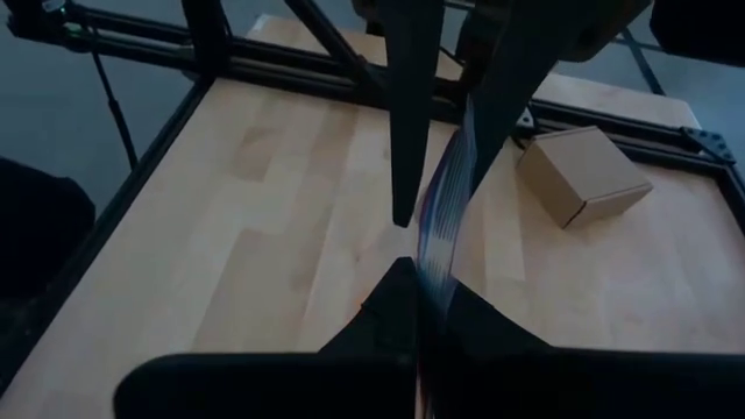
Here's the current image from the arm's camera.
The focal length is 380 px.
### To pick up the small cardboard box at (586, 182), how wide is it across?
Somewhere near 11.7 cm.

